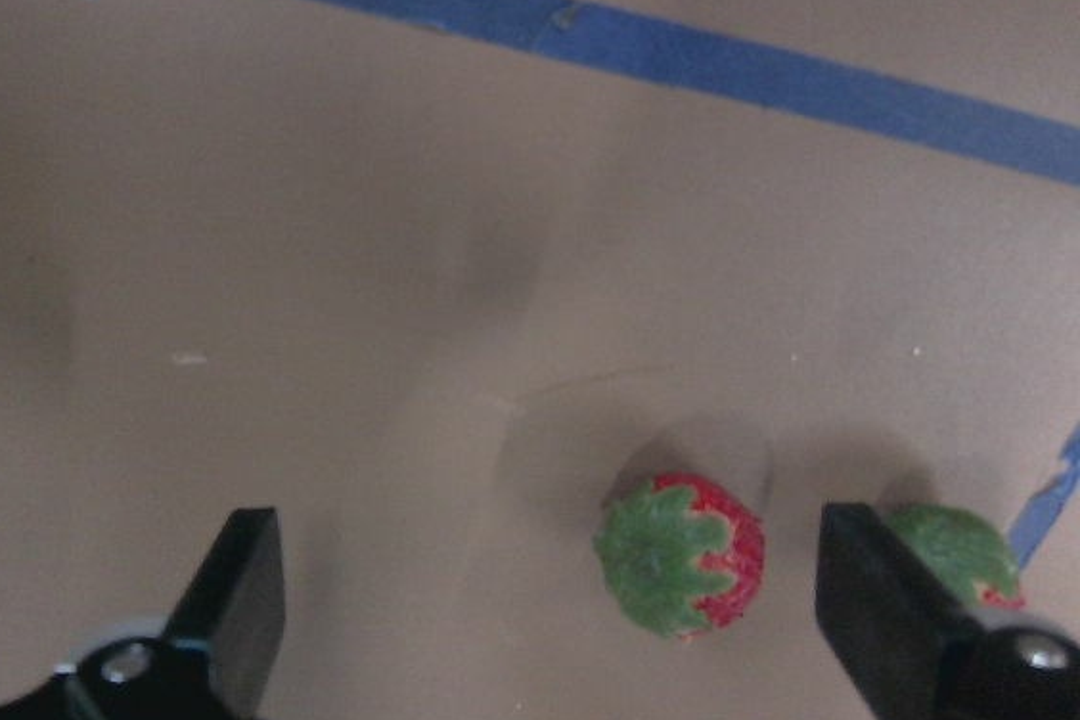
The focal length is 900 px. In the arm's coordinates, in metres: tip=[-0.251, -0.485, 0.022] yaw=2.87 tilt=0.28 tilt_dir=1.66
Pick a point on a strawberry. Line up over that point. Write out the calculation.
Strawberry: at (678, 544)
Where the gripper would land: (529, 448)
Error right in the image: about 0.024 m
Error up in the image: about -0.007 m
Image right, in the arm's axes = (cos(yaw), sin(yaw)) = (cos(2.87), sin(2.87)) = (-0.963, 0.268)
Image up, in the arm's axes = (-sin(yaw), cos(yaw)) = (-0.268, -0.963)
Move = error right * image right + error up * image up = 0.024 * (-0.963, 0.268) + (-0.007) * (-0.268, -0.963) = (-0.021, 0.013) m
Goal = tip + move = (-0.251, -0.485) + (-0.021, 0.013) = (-0.272, -0.472) m
Length of the move = sqrt((-0.021)^2 + 0.013^2) = 0.025 m
Lined up before moving (within 0.02 m)? 0.025 >= 0.02, so no
